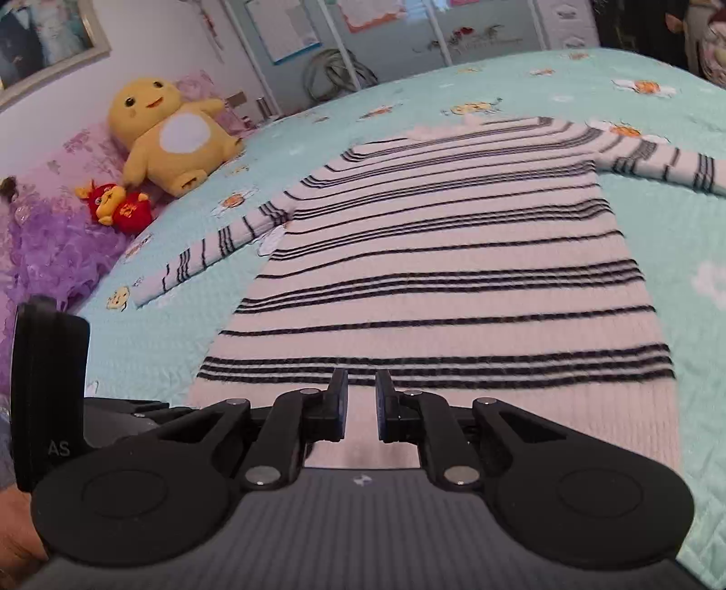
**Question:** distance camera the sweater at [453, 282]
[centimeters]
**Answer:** 26.1 cm.

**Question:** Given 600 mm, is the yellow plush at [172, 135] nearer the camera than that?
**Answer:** No.

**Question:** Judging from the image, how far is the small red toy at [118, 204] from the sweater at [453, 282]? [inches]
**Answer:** 47.4 in.

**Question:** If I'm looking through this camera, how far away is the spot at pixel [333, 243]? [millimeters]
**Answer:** 377 mm.

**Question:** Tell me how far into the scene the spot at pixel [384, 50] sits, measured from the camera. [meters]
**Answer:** 1.862 m.

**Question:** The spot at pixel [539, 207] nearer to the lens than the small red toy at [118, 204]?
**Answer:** Yes.

